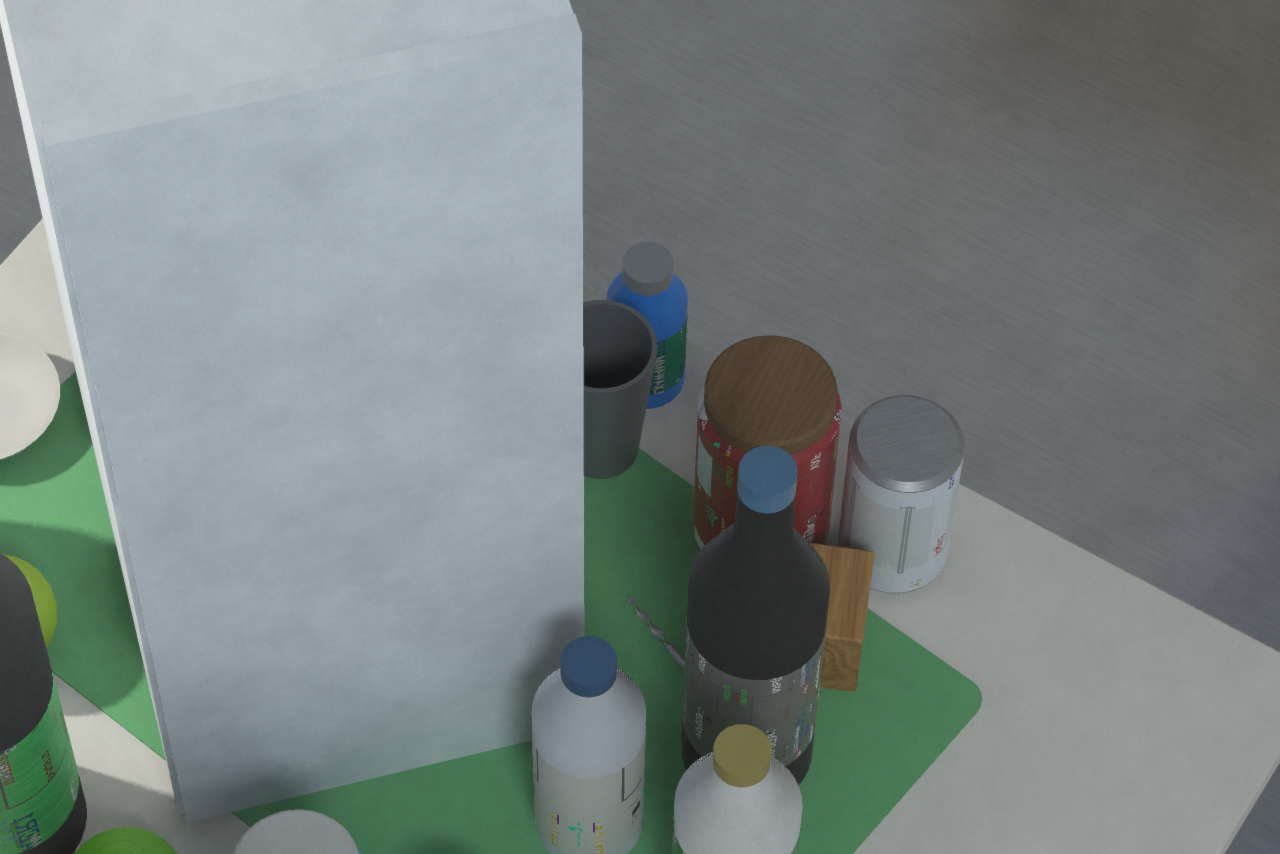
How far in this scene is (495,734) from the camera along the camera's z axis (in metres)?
2.073

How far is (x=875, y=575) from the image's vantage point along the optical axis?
83.96 inches

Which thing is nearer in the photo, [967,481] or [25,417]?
[25,417]

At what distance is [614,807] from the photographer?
1.992m

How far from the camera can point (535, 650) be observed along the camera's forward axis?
2.004 m

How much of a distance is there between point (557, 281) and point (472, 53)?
18.4 centimetres

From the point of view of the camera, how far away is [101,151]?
154.1 cm

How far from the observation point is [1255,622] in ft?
10.580

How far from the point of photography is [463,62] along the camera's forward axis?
5.112 feet

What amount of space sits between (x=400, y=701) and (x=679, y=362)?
309 millimetres

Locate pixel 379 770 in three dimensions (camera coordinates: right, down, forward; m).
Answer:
(-0.149, 0.197, 2.071)

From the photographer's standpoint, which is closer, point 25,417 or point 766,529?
point 766,529

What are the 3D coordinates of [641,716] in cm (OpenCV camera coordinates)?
(0.1, 15.6, 195.0)

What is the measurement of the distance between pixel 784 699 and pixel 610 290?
0.314m

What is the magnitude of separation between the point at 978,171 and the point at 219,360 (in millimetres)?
1890

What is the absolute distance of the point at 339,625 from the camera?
192.4cm
